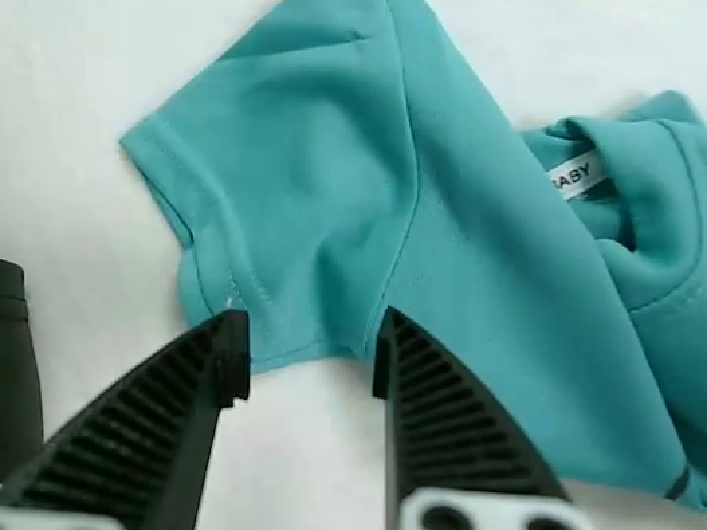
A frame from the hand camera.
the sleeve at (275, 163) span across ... 8.4 cm
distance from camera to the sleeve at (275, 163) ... 20.0 cm
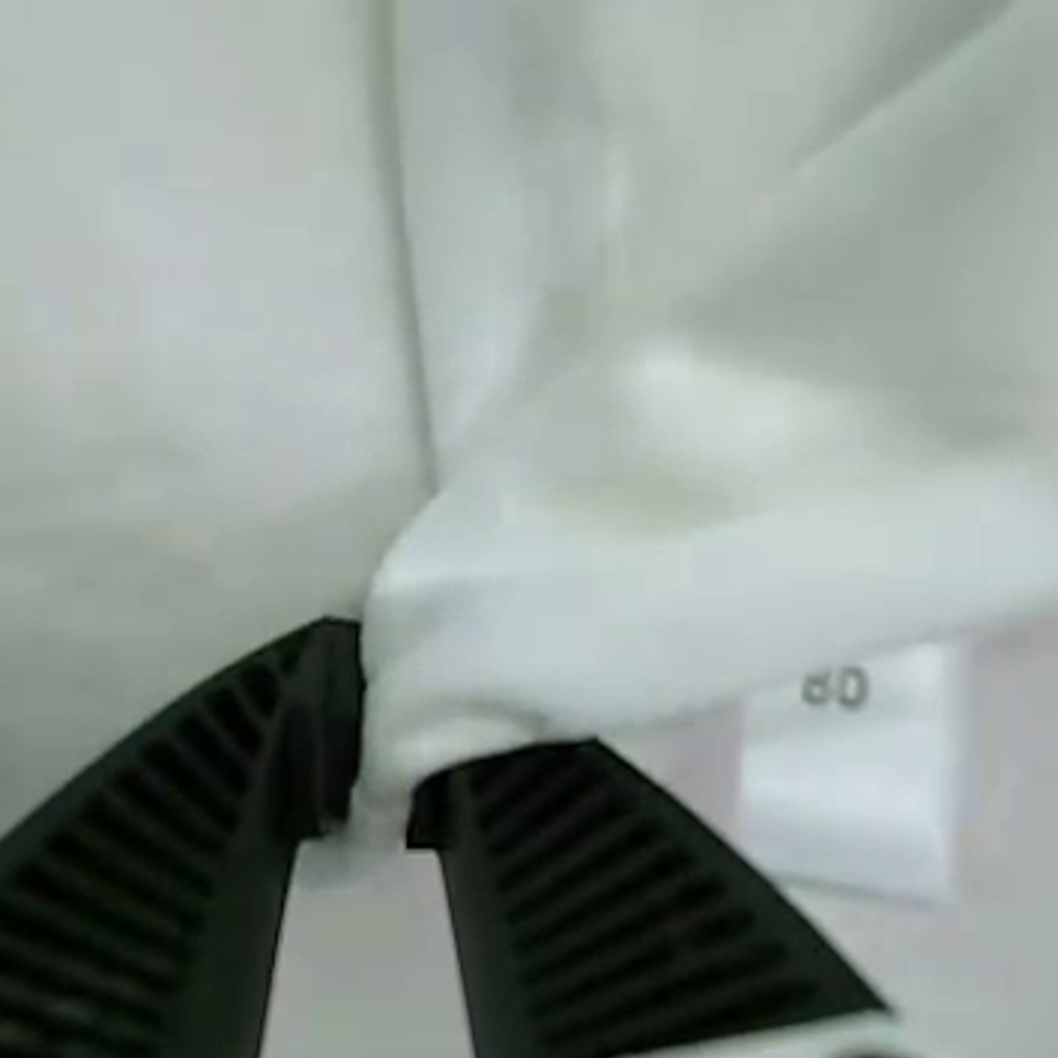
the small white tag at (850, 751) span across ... 1.9 cm
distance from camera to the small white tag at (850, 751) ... 12.1 cm
